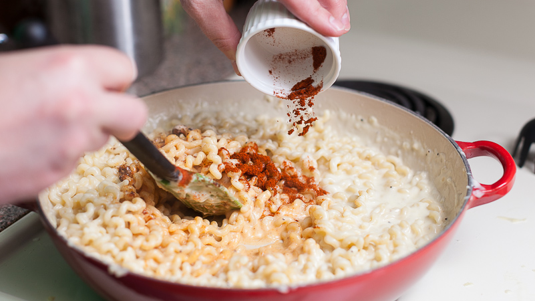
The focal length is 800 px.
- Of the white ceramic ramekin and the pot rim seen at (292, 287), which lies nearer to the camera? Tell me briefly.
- The pot rim, by the look of it.
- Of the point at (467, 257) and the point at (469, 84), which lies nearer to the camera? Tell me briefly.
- The point at (467, 257), by the look of it.
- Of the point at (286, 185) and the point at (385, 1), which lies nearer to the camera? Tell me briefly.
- The point at (286, 185), by the look of it.
